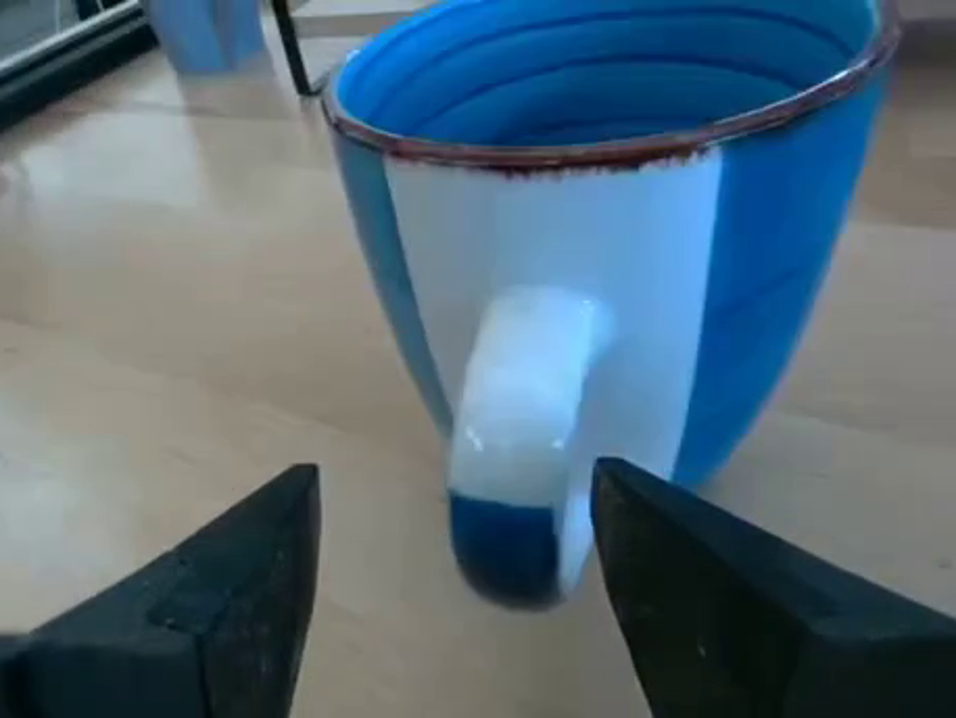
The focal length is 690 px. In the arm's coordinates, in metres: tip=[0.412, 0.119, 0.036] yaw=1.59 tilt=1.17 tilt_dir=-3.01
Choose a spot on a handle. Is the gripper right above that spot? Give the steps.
Handle: at (547, 330)
Going straight down, the gripper lands at: (510, 642)
Gap right in the picture ≈ 0.017 m
Gap up in the picture ≈ 0.008 m
Picture right, in the arm's axes = (cos(yaw), sin(yaw)) = (cos(1.59), sin(1.59)) = (-0.019, 1.000)
Picture up, in the arm's axes = (-sin(yaw), cos(yaw)) = (-1.000, -0.019)
Move = gap right × picture right + gap up × picture up = 0.017 × (-0.019, 1.000) + 0.008 × (-1.000, -0.019) = (-0.008, 0.017) m
New position = tip + move = (0.412, 0.119) + (-0.008, 0.017) = (0.404, 0.136) m
Distance to move = √((-0.008)² + 0.017²) = 0.019 m
Lined up (within 0.02 m)? 0.019 < 0.02, so yes
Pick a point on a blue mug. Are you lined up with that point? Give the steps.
Blue mug: at (710, 94)
Going straight down, the gripper lands at: (510, 642)
Gap right in the picture ≈ 0.061 m
Gap up in the picture ≈ 0.077 m
Picture right, in the arm's axes = (cos(yaw), sin(yaw)) = (cos(1.59), sin(1.59)) = (-0.019, 1.000)
Picture up, in the arm's axes = (-sin(yaw), cos(yaw)) = (-1.000, -0.019)
Move = gap right × picture right + gap up × picture up = 0.061 × (-0.019, 1.000) + 0.077 × (-1.000, -0.019) = (-0.078, 0.060) m
New position = tip + move = (0.412, 0.119) + (-0.078, 0.060) = (0.334, 0.179) m
Distance to move = √((-0.078)² + 0.060²) = 0.098 m
Lined up (within 0.02 m)? 0.098 ≥ 0.02, so no
